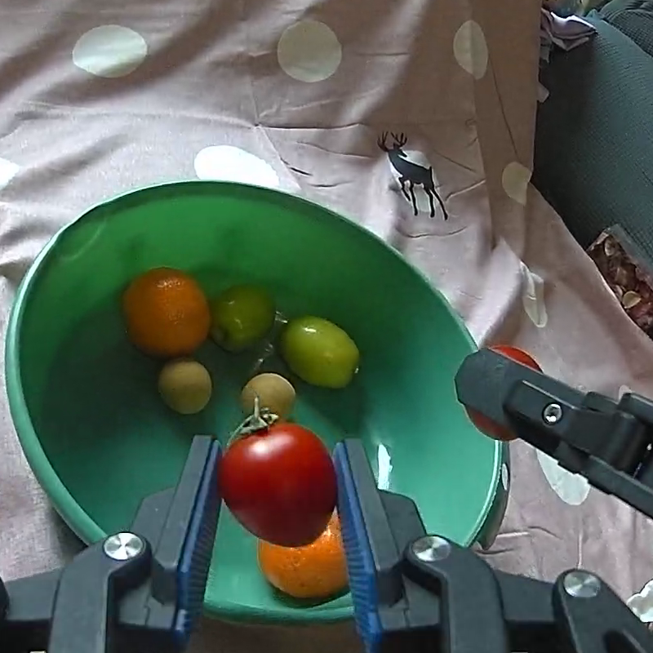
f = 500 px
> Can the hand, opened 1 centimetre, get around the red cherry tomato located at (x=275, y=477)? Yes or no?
no
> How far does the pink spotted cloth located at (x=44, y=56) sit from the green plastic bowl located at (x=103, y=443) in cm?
35 centimetres
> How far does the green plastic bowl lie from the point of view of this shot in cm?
21 centimetres
